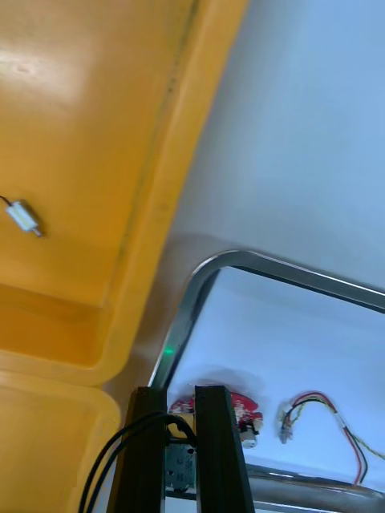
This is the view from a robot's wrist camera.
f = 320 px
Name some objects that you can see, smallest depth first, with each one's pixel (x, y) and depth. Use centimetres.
1. yellow plastic bin: [105, 106]; 20.9 cm
2. wire cable with connector: [22, 213]; 21.7 cm
3. wire cable with connector: [300, 401]; 31.4 cm
4. metal tray: [276, 490]; 33.2 cm

